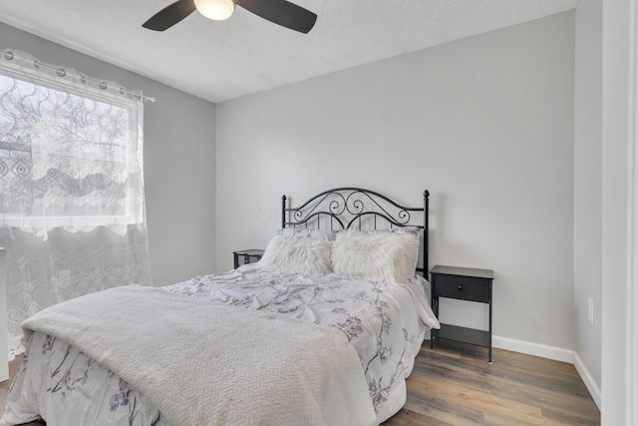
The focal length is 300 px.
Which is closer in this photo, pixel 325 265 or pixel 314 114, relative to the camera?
pixel 325 265

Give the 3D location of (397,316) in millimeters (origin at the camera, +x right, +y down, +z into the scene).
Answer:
(481, 637, 1853)

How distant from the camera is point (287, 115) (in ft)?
11.9

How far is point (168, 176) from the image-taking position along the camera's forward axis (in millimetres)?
3598

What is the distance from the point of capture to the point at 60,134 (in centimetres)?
254

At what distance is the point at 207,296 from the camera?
192 centimetres

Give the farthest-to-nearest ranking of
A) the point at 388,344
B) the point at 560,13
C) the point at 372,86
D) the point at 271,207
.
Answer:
the point at 271,207, the point at 372,86, the point at 560,13, the point at 388,344

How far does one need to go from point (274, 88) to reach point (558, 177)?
3.04 m

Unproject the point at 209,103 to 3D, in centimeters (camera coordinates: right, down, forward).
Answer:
(-151, -151, 416)

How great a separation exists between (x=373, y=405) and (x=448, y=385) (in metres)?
0.85

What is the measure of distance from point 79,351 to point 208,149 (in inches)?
127

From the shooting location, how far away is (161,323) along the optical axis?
1354 mm

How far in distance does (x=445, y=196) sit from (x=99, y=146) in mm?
3227

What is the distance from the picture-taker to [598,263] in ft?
5.90

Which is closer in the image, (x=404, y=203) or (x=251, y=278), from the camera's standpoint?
(x=251, y=278)

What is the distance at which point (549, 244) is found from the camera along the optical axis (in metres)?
2.36

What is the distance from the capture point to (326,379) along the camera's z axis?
114cm

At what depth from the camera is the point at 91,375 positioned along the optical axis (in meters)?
1.22

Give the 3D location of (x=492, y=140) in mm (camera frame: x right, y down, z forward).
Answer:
(1466, -613, 2539)

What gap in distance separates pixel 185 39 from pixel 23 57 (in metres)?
1.21

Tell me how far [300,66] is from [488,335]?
9.83 ft

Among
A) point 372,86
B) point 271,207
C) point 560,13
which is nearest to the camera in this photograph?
point 560,13
